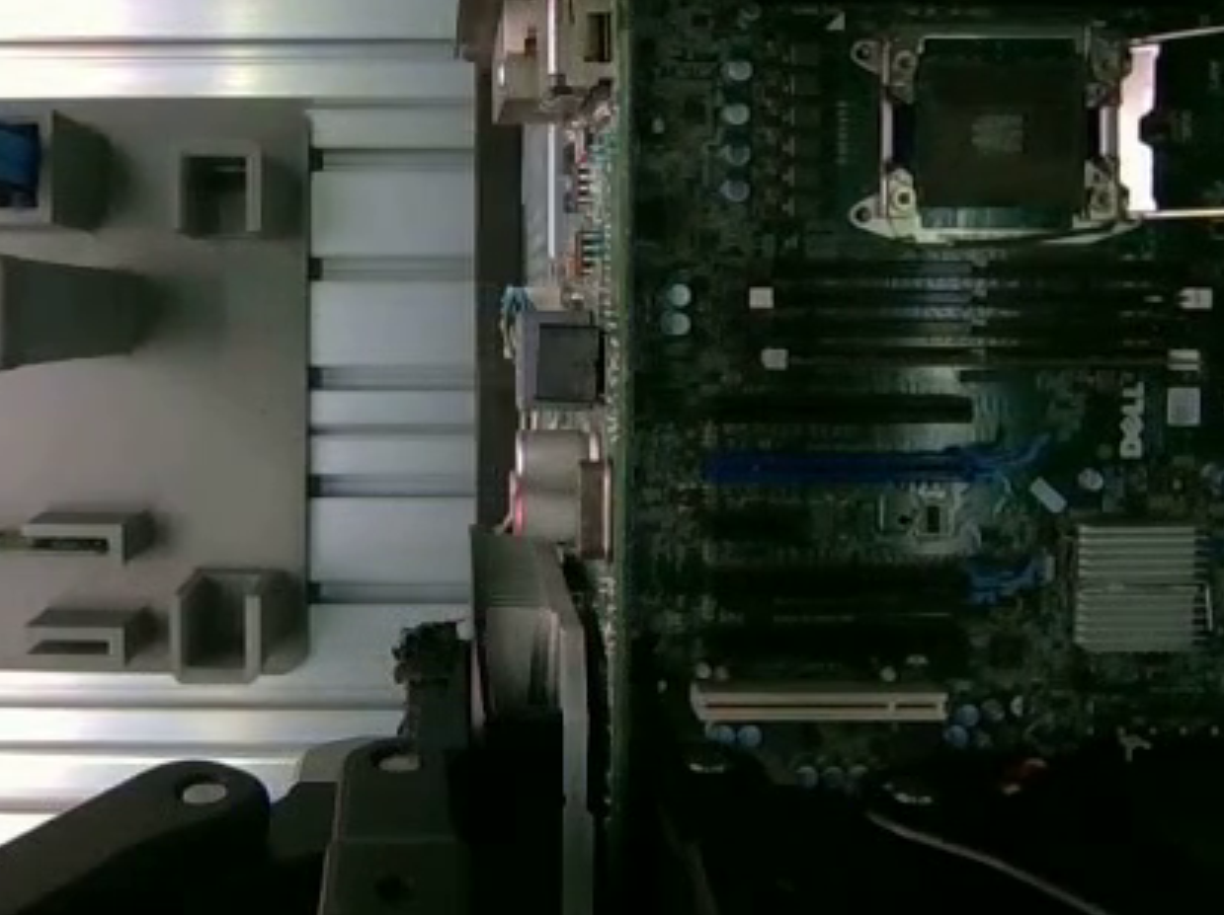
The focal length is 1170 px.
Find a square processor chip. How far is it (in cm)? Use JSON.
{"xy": [997, 102], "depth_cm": 40.0}
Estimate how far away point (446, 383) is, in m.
0.427
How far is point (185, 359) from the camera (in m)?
0.424
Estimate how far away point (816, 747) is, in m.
0.407
